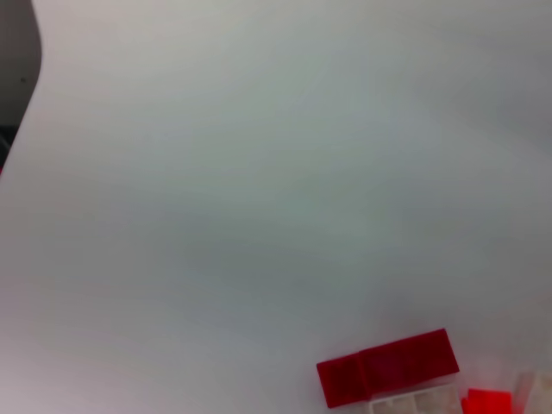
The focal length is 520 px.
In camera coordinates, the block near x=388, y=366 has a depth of 189 mm.
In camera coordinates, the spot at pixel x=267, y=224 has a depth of 207 mm.
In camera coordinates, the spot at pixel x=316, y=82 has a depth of 223 mm.
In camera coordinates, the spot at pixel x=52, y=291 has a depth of 197 mm.
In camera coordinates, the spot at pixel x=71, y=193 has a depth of 207 mm.
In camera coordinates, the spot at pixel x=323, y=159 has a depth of 215 mm.
